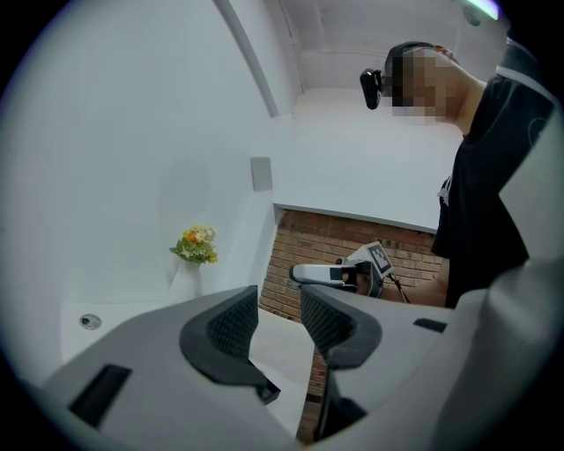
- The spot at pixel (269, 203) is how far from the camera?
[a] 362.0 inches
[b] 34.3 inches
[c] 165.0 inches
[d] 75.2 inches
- b
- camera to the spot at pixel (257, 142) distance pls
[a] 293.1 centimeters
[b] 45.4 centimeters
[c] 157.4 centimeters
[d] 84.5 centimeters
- d
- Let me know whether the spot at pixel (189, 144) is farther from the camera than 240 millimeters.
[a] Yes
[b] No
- a
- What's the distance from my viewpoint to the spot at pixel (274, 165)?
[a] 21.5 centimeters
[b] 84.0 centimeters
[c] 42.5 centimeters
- b
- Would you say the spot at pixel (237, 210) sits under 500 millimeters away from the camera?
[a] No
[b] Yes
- a
